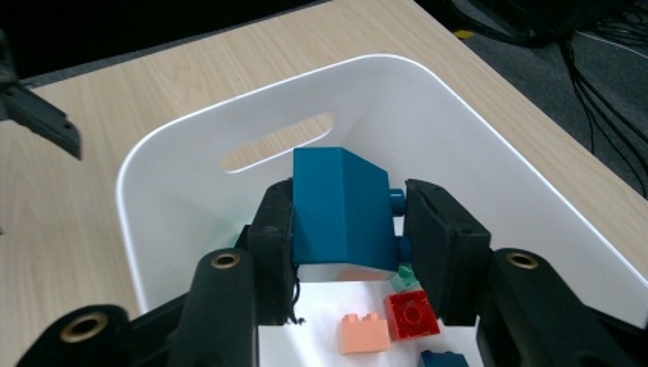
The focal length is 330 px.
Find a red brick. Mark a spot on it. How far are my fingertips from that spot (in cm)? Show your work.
Where the fingertips would meet: pixel (349, 202), depth ≈ 11.2 cm
Red brick: pixel (411, 314), depth ≈ 24.4 cm
Forward = object depth − fingertip depth = 24.4 − 11.2 = 13.2 cm
Right of the fingertips ≈ 5.6 cm
Down from the fingertips ≈ 9.0 cm
Total distance = √(forward² + right² + down²) = √(13.2² + 5.6² + 9.0²) = 16.9 cm
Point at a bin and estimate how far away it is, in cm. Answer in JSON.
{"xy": [437, 136], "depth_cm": 21.1}
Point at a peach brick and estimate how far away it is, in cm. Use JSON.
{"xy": [364, 334], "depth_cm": 22.5}
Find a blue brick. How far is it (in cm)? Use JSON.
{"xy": [341, 210], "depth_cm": 8.1}
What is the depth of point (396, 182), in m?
0.272
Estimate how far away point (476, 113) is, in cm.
18.0
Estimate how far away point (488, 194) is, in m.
0.194
